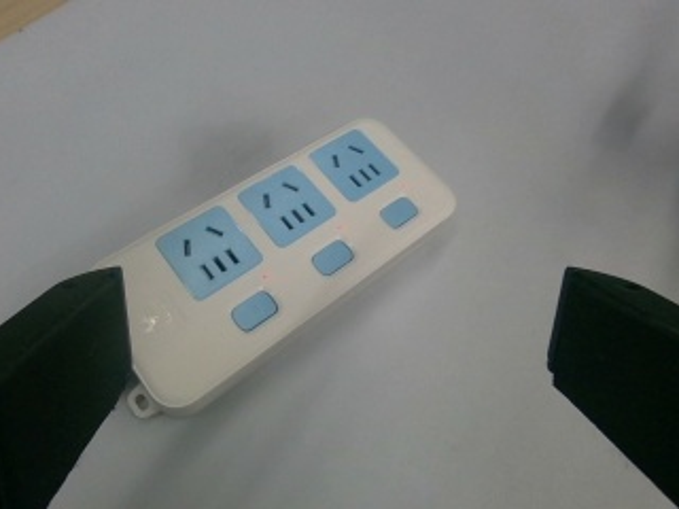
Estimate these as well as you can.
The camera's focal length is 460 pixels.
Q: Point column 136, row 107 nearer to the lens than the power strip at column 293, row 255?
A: No
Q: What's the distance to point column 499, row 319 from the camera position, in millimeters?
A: 241 mm
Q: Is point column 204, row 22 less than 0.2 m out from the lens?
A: No
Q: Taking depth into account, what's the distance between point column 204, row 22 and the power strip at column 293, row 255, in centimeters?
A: 19.3 cm
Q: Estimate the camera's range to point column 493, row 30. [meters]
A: 0.349 m
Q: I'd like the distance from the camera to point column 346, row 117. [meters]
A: 0.282 m
